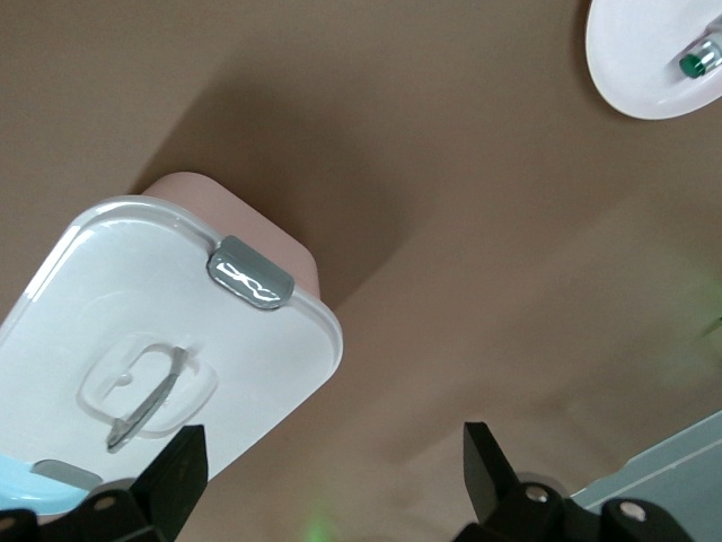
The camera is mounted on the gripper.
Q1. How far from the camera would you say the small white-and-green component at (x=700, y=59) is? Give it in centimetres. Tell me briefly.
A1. About 38.7 centimeters from the camera.

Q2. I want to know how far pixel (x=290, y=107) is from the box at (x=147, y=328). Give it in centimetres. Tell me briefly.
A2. 23.5 centimeters or so.

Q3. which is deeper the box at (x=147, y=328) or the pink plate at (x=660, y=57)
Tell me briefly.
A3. It would be the pink plate.

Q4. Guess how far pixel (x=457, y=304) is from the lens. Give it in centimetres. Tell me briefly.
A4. I'd estimate 55.1 centimeters.

